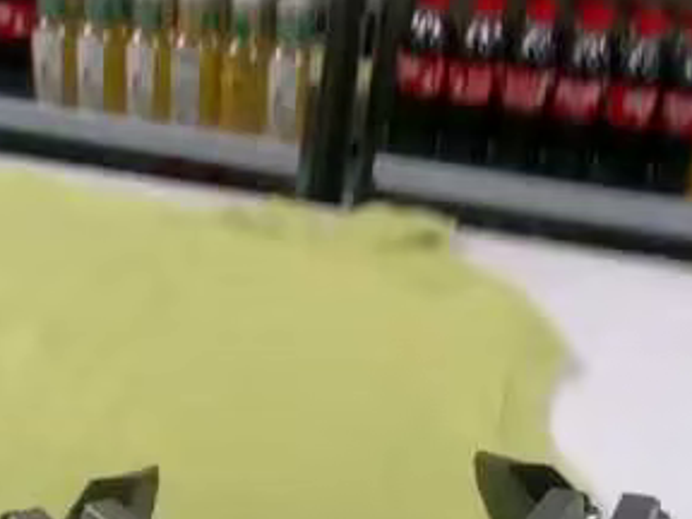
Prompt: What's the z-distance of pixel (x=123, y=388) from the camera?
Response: ~330 mm

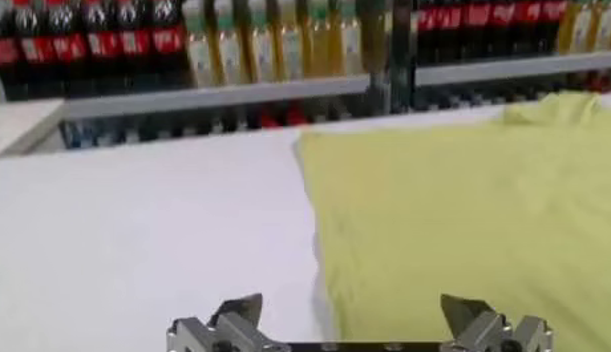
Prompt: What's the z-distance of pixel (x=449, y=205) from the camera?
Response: ~368 mm

